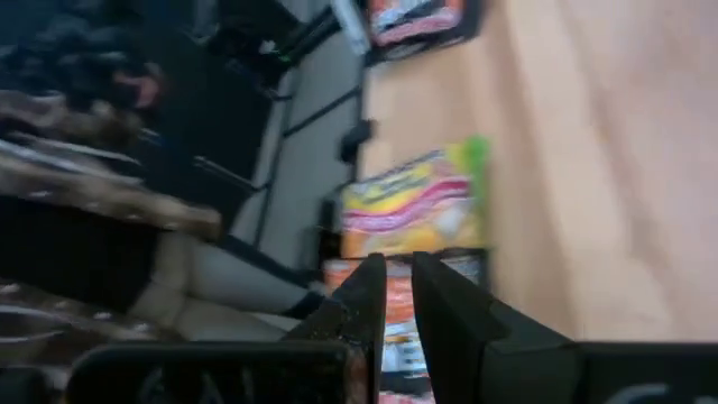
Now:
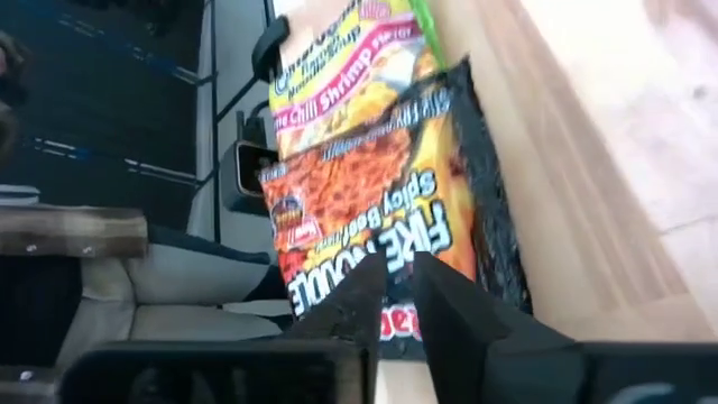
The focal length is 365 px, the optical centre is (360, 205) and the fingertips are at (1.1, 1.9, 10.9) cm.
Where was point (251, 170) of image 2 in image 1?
[321, 253]
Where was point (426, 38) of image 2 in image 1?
[475, 202]
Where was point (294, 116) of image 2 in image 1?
[364, 222]
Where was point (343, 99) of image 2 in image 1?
[404, 226]
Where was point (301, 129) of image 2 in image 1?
[367, 234]
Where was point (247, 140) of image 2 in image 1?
[323, 222]
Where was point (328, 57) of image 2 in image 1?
[400, 188]
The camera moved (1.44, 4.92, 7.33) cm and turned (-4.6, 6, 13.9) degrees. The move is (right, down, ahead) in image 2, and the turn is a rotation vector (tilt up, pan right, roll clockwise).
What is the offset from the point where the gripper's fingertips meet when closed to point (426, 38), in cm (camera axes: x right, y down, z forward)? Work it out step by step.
Match in image 1: (475, 202)
Lens distortion: small
With the camera's turn undone = (475, 202) rotated by (4.6, -6, -13.9) degrees = (428, 151)
Disparity in y = 151 - 38 = 113 px
Pixels from centre = 151 - 205 = -54 px
Depth = (focal length * move down - pixels from centre * move ahead) / disparity = (365 * 4.92 - (-54) * 7.33) / 113 = (1795.8 - (-395.82)) / 113 = 2191.62 / 113 = 19.4 cm
Right of the camera = (x - centre x) * depth / focal length = (426 - 360) * 19.4 / 365 = 3.5 cm
Down from the camera = (y - centre y) * depth / focal length = (38 - 205) * 19.4 / 365 = -8.9 cm
Offset = (right, down, depth) - fingertips = (3.5, -8.9, 19.4) - (1.1, 1.9, 10.9) = (2.4, -10.8, 8.5) cm
Between the fingers? no
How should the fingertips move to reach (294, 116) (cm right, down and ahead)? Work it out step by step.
Match in image 1: (364, 222)
Lens distortion: small
With the camera's turn undone = (364, 222) rotated by (4.6, -6, -13.9) degrees = (326, 196)
Disparity in y = 196 - 116 = 80 px
Pixels from centre = 196 - 205 = -9 px
Depth = (focal length * move down - pixels from centre * move ahead) / disparity = (365 * 4.92 - (-9) * 7.33) / 80 = (1795.8 - (-65.97)) / 80 = 1861.77 / 80 = 23.3 cm
Right of the camera = (x - centre x) * depth / focal length = (294 - 360) * 23.3 / 365 = -4.2 cm
Down from the camera = (y - centre y) * depth / focal length = (116 - 205) * 23.3 / 365 = -5.7 cm
Offset = (right, down, depth) - fingertips = (-4.2, -5.7, 23.3) - (1.1, 1.9, 10.9) = (-5.3, -7.6, 12.4) cm
Between the fingers? no
